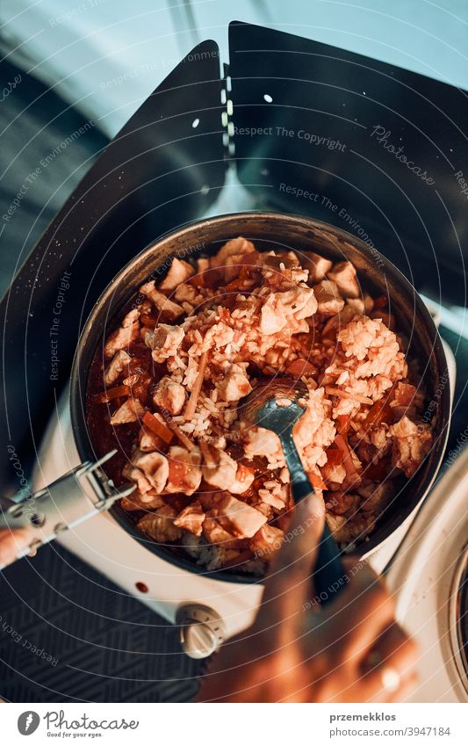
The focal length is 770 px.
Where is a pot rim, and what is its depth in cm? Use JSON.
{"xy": [191, 235], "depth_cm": 41.5}
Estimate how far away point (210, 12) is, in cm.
48.1
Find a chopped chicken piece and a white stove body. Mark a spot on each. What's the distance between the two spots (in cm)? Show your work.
Chopped chicken piece: pixel (409, 445), depth ≈ 39.7 cm
White stove body: pixel (152, 567), depth ≈ 42.1 cm
Difference across the image ≈ 15.3 cm
Depth difference = 42.1 - 39.7 = 2.4 cm
Total distance = √(difference across the image² + depth difference²) = √(15.3² + 2.4²) = 15.5 cm
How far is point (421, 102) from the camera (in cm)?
46.3
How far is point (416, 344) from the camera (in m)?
0.412
